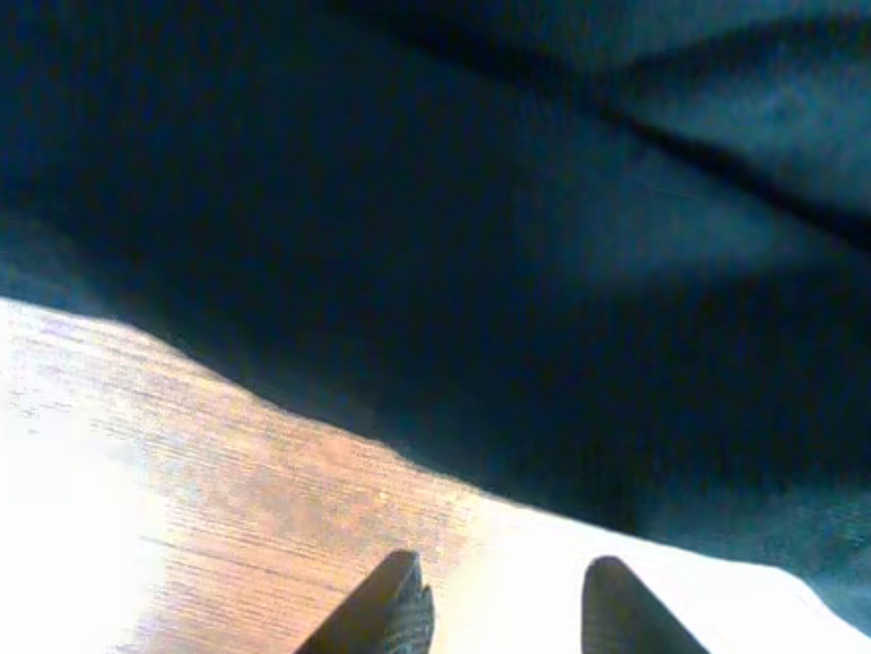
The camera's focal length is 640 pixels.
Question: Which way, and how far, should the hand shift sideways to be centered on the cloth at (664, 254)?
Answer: 2.7 centimeters right.

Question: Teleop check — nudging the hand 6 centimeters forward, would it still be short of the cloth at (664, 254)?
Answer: No.

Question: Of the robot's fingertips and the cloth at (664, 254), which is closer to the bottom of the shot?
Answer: The robot's fingertips.

